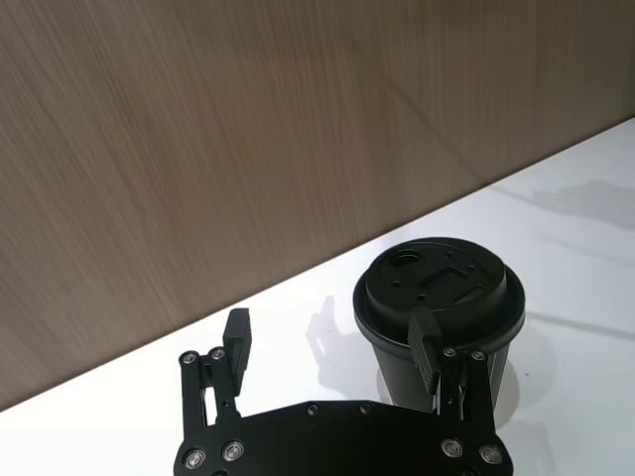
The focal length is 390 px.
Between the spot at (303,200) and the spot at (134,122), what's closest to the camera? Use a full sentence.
When the spot at (303,200) and the spot at (134,122) are compared by distance to the camera, the closer is the spot at (134,122).
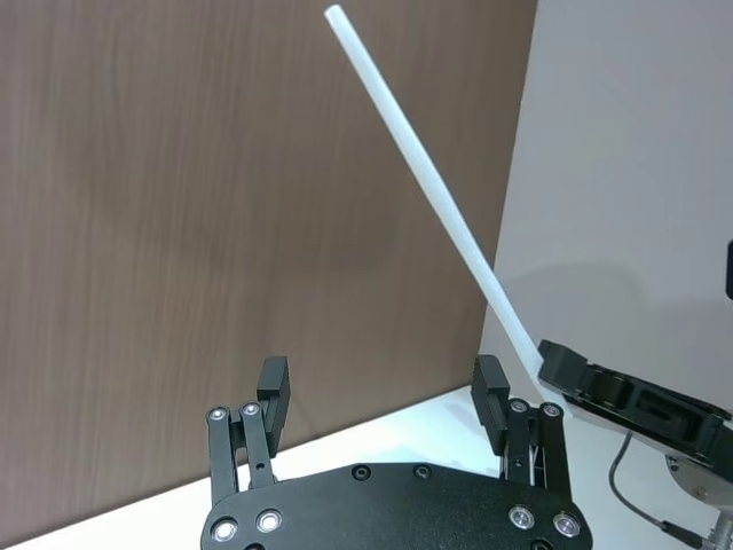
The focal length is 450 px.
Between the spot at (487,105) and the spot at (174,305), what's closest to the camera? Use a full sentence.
When the spot at (487,105) and the spot at (174,305) are compared by distance to the camera, the closer is the spot at (174,305).
